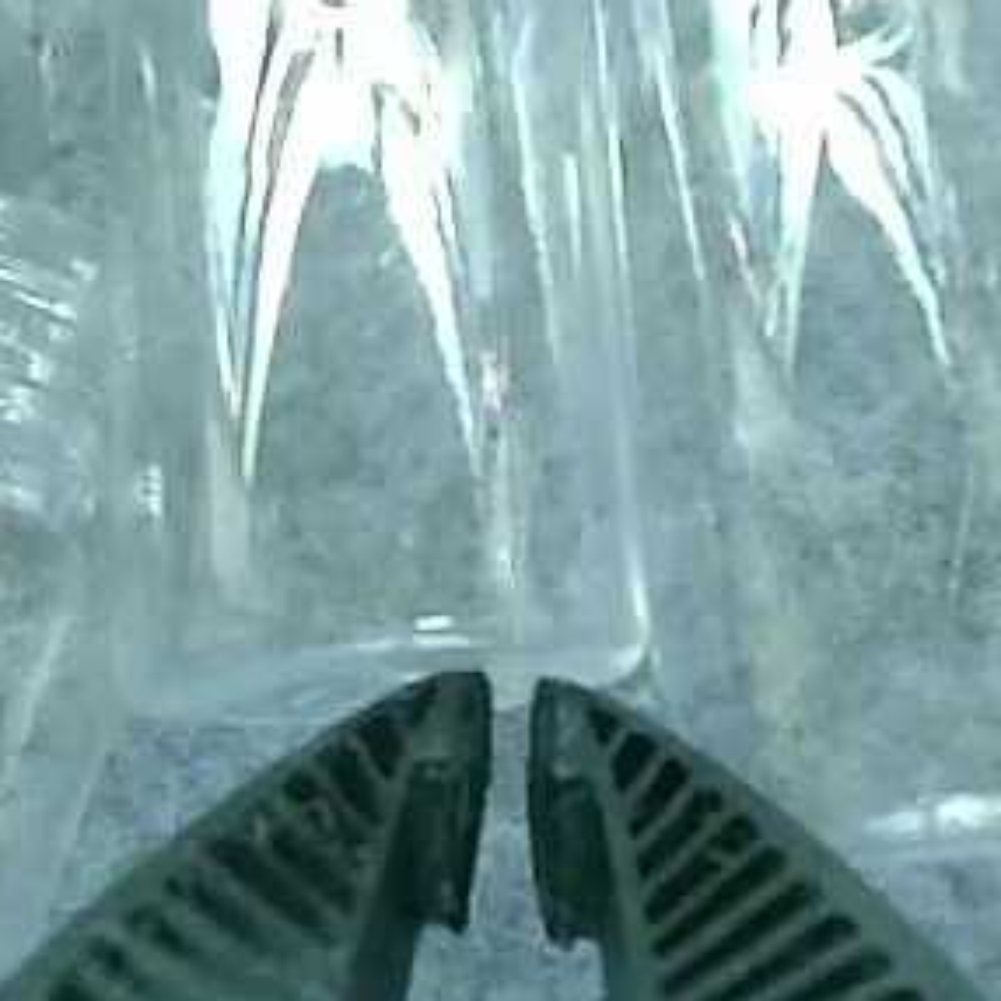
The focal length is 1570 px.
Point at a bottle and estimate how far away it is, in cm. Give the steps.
Location: (383, 435)
Endpoints: (139, 154), (587, 143)
Size in the image = √((587 - 139)² + (154 - 143)²) = 448 px
True size ≈ 4.6 cm
Distance = focal length × true size / size in the image = 1570 × 4.6 / 448 = 16.1 cm
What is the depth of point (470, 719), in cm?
12.0
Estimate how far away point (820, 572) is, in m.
0.146
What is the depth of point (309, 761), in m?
0.113
